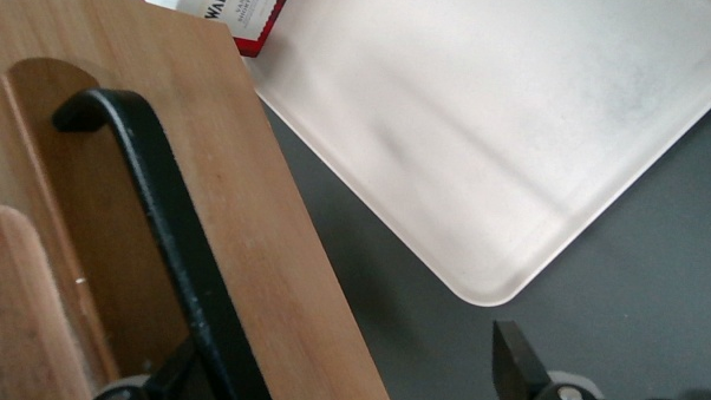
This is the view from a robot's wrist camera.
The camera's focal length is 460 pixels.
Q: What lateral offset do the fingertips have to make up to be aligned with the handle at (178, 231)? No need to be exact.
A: Left by 5 centimetres.
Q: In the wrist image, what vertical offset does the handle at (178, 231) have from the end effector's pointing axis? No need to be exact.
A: Up by 4 centimetres.
